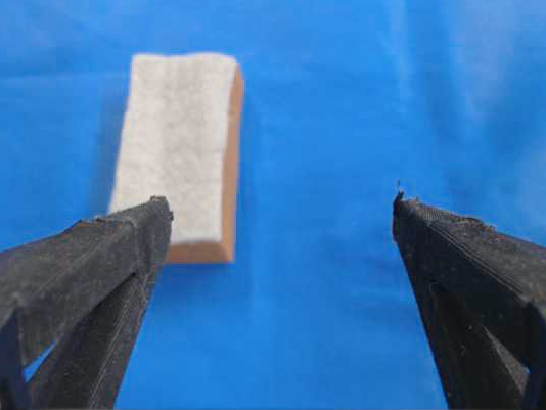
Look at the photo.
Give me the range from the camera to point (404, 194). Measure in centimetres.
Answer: The depth is 32.5 centimetres.
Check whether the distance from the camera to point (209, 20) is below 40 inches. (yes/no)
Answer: yes
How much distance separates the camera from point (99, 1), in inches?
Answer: 15.7 inches or so.
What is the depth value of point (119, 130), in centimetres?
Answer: It's 35.5 centimetres away.
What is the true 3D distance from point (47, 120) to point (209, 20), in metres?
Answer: It's about 0.110 metres.
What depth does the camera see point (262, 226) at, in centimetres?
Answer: It's 32.0 centimetres away.
